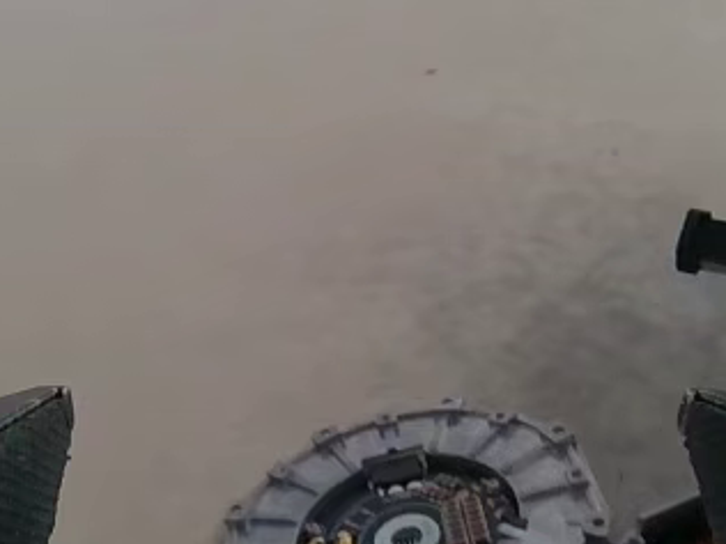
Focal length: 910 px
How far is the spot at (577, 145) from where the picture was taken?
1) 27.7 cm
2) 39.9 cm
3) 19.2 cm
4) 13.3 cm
2

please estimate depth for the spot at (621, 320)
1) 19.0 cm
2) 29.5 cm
2

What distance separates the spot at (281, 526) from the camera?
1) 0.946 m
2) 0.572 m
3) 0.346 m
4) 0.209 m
4

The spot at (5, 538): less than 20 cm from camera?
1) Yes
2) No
1

